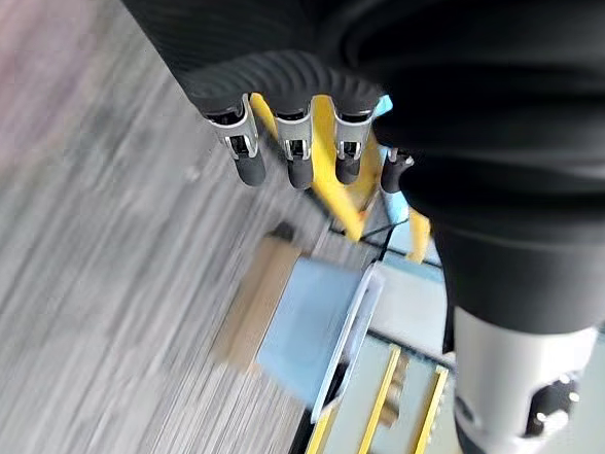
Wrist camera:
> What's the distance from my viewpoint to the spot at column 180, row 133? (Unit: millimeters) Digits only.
599
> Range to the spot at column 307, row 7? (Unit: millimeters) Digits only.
64
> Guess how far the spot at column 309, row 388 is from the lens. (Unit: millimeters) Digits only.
693
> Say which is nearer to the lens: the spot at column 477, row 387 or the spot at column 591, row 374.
spot at column 477, row 387
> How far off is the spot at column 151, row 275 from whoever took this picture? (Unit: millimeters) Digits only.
631
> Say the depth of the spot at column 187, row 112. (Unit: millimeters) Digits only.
597
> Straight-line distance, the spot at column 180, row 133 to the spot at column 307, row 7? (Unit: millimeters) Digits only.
590
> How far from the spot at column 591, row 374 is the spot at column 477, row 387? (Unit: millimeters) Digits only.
2220
